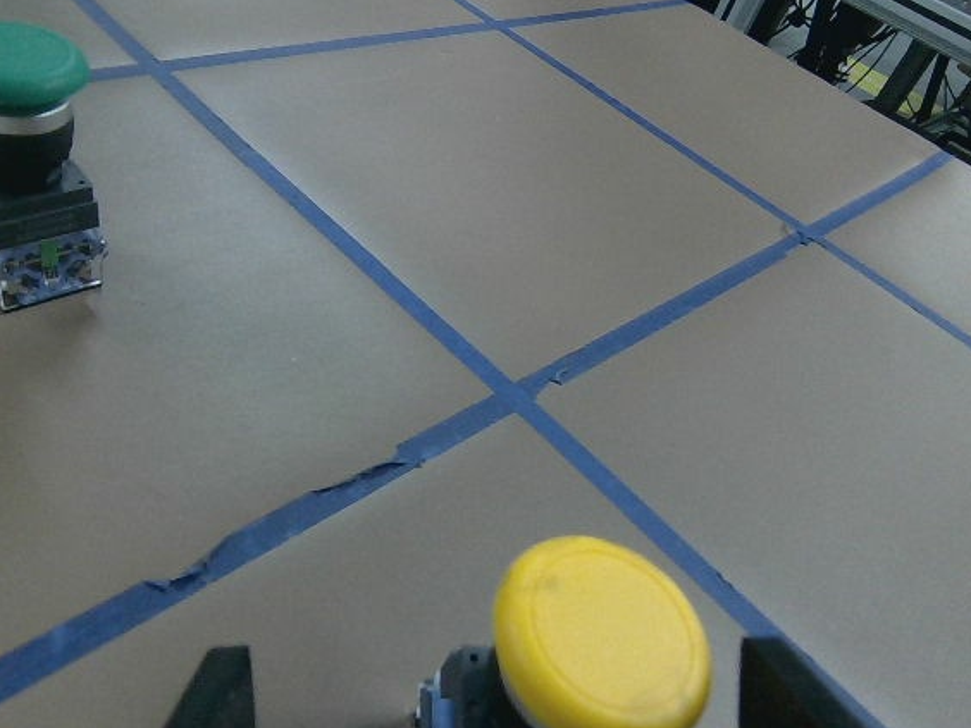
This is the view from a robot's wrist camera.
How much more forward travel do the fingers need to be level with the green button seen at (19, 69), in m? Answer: 0.060 m
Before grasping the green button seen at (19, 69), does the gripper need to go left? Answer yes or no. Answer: yes
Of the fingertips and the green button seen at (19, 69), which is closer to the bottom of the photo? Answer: the fingertips
